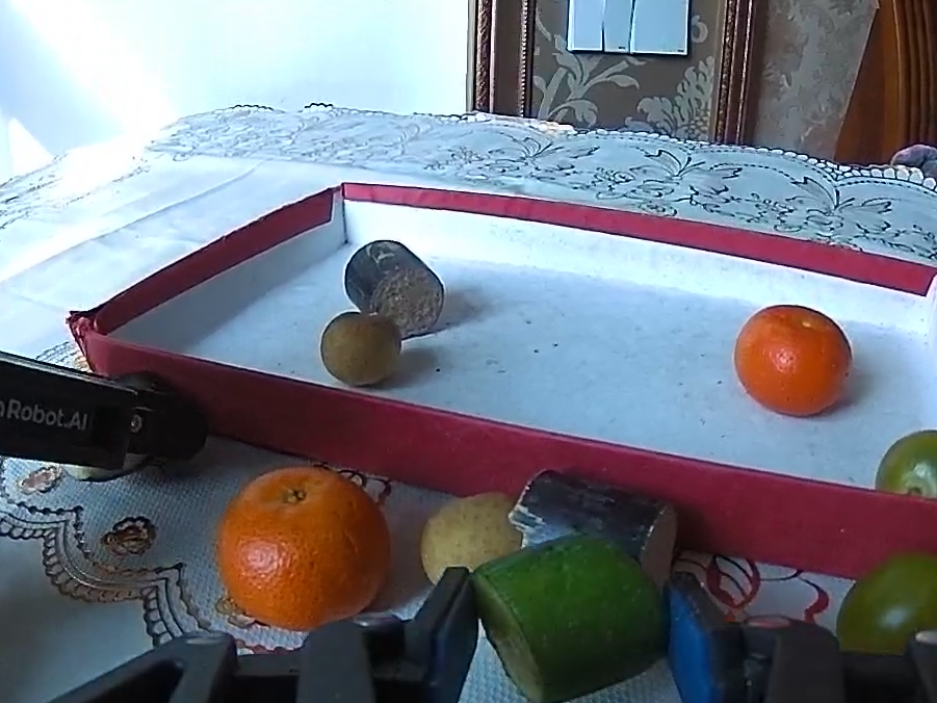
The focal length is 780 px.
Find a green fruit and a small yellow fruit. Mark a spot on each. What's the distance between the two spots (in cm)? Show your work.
Green fruit: pixel (904, 602), depth ≈ 16.3 cm
Small yellow fruit: pixel (467, 535), depth ≈ 18.7 cm
Gap across the image ≈ 10.3 cm
Depth gap = 18.7 - 16.3 = 2.4 cm
Distance = √(gap across the image² + depth gap²) = √(10.3² + 2.4²) = 10.6 cm
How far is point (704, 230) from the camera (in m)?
0.357
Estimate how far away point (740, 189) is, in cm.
54.7
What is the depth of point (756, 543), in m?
0.205
